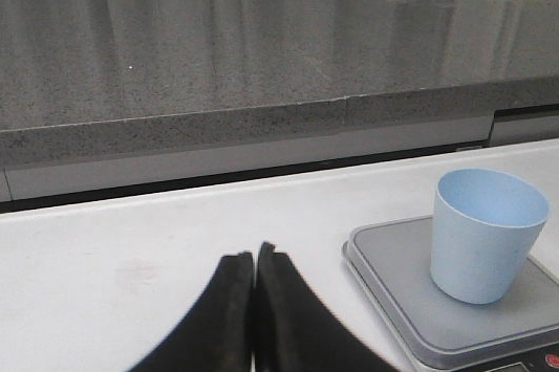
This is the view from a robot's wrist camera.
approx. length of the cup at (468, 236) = 10.0 cm
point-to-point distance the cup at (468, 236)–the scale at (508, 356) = 9.5 cm
